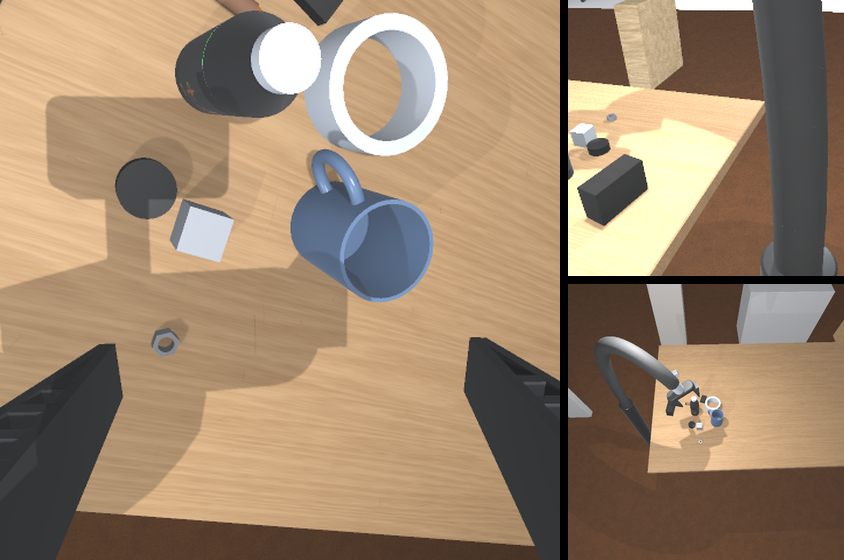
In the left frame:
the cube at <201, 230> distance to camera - 39.0 cm
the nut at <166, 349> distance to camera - 43.9 cm
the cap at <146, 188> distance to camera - 38.6 cm
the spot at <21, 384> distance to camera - 41.4 cm
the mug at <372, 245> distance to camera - 45.5 cm
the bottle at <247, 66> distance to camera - 26.0 cm
